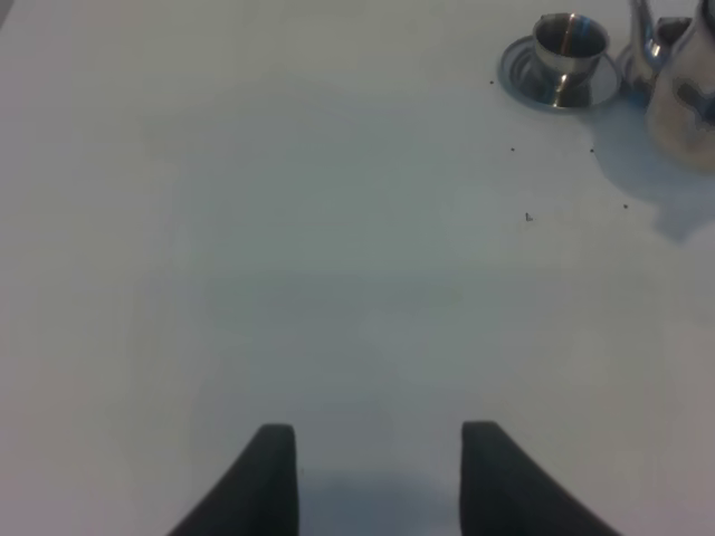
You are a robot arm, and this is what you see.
Of the two, the shiny teacup at 571,45 and the bare white table at 279,247, which one is farther back?
The shiny teacup.
Estimate how far from the lens the teapot at 684,95 is.
400 mm.
How far is pixel 714,331 from where the picture was taken?
381 mm.
Pixel 35,469 or pixel 463,24: which one is nearer the camera?
Pixel 35,469.
The teapot at 684,95 to the bare white table at 279,247, how far?
254 mm.
Is pixel 371,204 out past 190 mm from the camera? Reply YES or NO.
YES.
How far back from the lens is pixel 699,487?
332 mm.
Would you say pixel 129,70 or pixel 107,375 is farther from the camera?
Pixel 129,70.
